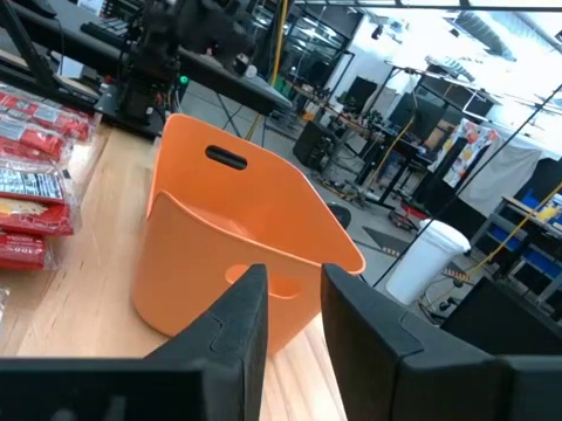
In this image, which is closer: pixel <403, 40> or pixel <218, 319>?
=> pixel <218, 319>
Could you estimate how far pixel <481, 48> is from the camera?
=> approximately 5051 mm
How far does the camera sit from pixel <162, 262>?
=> approximately 268 mm
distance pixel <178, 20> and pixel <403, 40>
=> approximately 5463 mm
